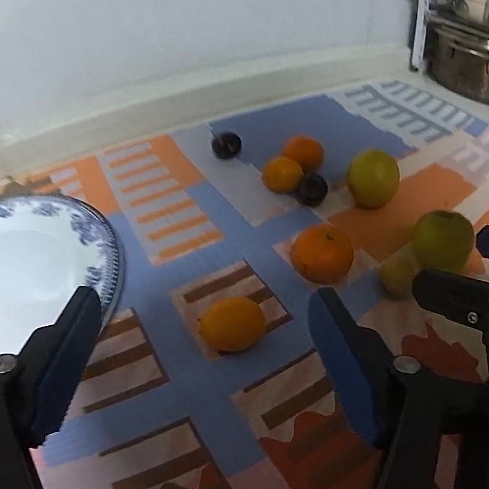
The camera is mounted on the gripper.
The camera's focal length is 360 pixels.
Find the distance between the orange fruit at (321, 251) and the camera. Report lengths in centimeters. Approximately 22.4 centimeters
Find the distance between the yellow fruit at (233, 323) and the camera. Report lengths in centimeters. Approximately 19.3 centimeters
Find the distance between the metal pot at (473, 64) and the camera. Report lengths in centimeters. Approximately 46.1 centimeters
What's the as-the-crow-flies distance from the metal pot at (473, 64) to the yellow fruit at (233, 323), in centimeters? Approximately 59.2 centimeters
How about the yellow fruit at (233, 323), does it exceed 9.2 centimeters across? No
